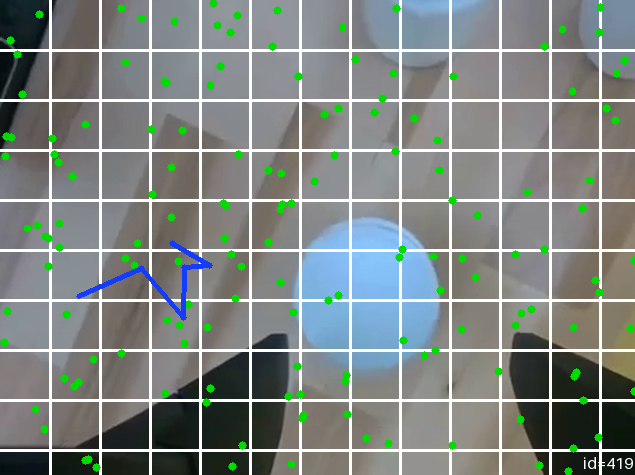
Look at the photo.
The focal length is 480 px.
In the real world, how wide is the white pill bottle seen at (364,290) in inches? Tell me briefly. The white pill bottle seen at (364,290): about 1.4in.
